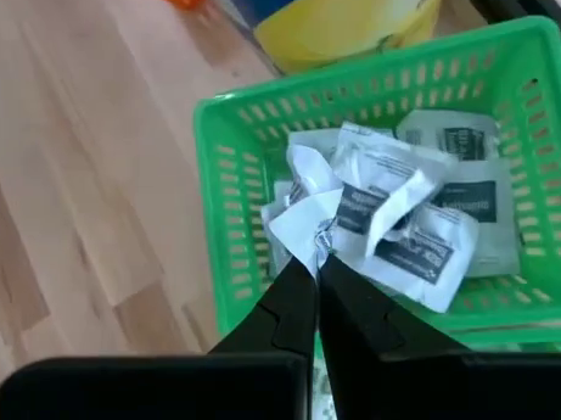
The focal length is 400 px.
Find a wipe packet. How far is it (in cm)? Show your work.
Pixel: (418, 266)
Endpoints: (389, 287), (430, 205)
Apparent size = sqrt((430 - 389)^2 + (287 - 205)^2) = 92 px
Physical size: about 4.1 cm
Distance = focal length * physical size / apparent size = 400 * 4.1 / 92 = 17.8 cm
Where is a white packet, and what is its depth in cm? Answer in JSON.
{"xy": [391, 172], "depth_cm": 17.2}
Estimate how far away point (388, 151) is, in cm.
17.9
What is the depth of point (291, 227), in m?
0.169
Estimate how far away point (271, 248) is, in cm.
19.9
